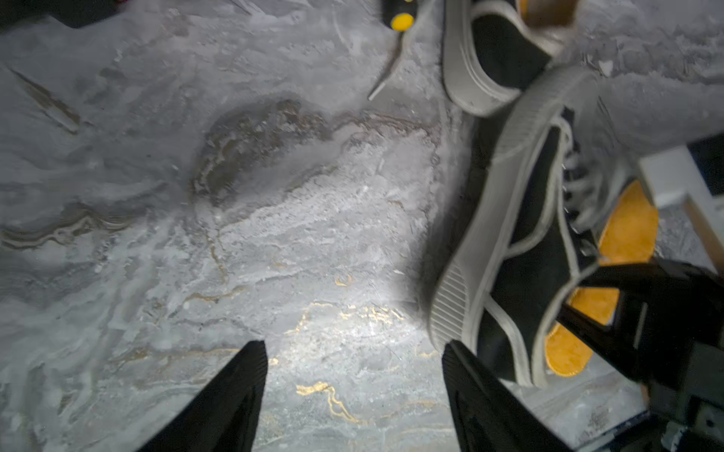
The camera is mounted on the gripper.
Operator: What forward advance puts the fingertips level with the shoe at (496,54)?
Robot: approx. 17.1 centimeters
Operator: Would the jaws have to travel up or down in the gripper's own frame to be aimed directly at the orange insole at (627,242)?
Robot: down
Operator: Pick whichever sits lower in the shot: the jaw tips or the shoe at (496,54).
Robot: the jaw tips
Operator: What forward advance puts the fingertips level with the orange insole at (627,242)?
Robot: approx. 18.2 centimeters
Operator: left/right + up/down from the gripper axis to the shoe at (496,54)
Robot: 11.2 centimeters to the right and 10.4 centimeters up
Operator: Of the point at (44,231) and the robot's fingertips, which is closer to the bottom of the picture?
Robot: the robot's fingertips
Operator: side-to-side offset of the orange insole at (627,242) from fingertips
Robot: 31.1 centimeters to the right
